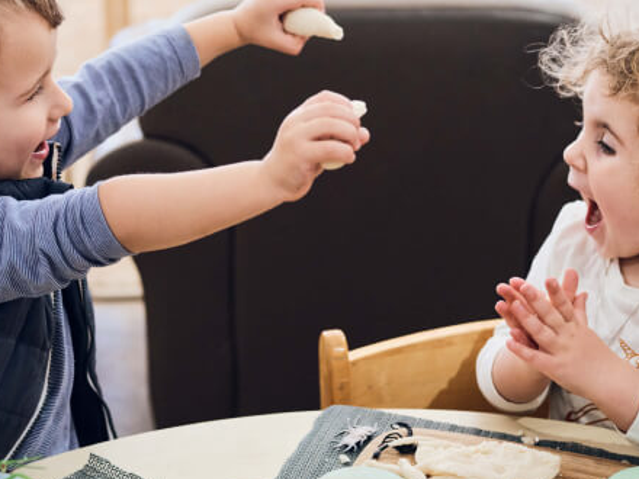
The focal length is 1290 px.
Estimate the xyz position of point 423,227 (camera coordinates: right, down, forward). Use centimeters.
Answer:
(17, -2, 214)

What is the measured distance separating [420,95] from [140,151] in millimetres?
458

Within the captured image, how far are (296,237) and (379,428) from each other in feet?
2.93

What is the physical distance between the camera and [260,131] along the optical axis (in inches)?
81.0

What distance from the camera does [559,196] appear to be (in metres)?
2.09

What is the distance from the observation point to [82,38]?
13.8ft

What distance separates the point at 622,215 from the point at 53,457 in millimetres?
636

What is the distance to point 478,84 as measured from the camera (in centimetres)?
202

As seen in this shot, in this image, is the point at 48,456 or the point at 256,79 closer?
the point at 48,456

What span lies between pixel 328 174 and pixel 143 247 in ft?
3.22

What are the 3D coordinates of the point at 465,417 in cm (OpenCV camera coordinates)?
(15, 18, 131)

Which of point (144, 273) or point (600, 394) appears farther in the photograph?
point (144, 273)

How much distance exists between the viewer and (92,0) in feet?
14.8

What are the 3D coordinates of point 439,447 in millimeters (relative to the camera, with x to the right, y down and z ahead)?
(113, 196, 1221)

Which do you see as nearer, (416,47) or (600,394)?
(600,394)

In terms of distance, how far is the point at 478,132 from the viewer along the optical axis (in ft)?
6.77

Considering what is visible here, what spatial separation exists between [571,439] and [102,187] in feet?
1.71

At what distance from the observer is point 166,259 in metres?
2.14

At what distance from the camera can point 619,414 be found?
1238mm

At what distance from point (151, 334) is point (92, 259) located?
1136mm

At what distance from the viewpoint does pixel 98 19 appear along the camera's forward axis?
435cm
